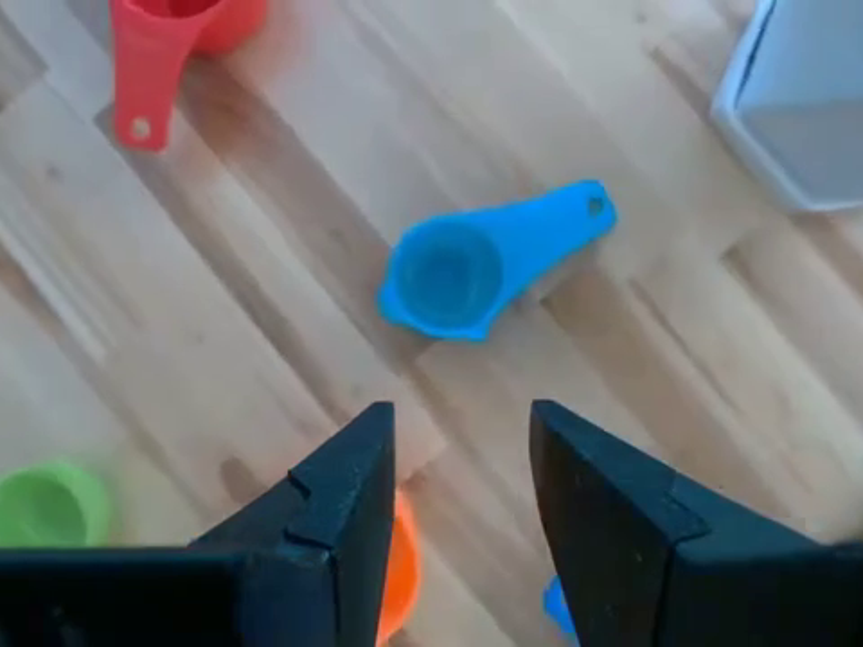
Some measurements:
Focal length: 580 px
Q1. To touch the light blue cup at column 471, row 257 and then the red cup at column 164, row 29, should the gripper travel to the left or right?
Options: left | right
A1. left

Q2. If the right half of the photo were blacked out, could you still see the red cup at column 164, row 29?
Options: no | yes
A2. yes

